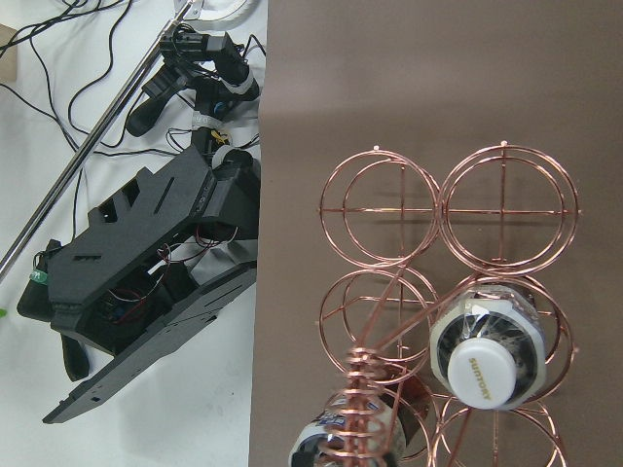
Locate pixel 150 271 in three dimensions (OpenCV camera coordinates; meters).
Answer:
(-0.230, 0.051, 0.645)

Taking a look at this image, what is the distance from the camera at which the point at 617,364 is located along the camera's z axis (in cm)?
38.9

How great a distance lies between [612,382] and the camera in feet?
1.282

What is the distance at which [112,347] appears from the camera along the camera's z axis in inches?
22.00

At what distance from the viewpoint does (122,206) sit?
0.570 meters

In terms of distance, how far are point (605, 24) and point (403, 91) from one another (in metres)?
0.177

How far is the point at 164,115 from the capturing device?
691 mm

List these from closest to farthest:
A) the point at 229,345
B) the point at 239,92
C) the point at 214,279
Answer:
the point at 214,279, the point at 239,92, the point at 229,345

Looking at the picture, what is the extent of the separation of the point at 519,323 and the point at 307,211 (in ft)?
0.904

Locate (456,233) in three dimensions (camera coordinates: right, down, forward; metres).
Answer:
(0.139, -0.002, 0.438)

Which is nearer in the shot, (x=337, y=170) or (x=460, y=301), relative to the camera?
(x=460, y=301)

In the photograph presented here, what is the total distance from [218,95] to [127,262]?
258mm

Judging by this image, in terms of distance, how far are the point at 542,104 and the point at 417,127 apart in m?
0.112

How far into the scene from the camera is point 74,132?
30.20 inches

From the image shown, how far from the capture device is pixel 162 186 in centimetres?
55.1

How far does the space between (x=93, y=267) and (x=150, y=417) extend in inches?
12.55

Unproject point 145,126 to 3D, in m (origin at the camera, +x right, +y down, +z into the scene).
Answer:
(-0.252, -0.165, 0.686)

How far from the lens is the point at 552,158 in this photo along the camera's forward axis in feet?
1.322

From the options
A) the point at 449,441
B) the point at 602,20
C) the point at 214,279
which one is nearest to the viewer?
the point at 602,20

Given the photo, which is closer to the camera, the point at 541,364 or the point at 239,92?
the point at 541,364

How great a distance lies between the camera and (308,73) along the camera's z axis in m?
0.488

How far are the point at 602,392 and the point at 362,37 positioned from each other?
402mm

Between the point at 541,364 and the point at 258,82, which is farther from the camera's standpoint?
the point at 258,82
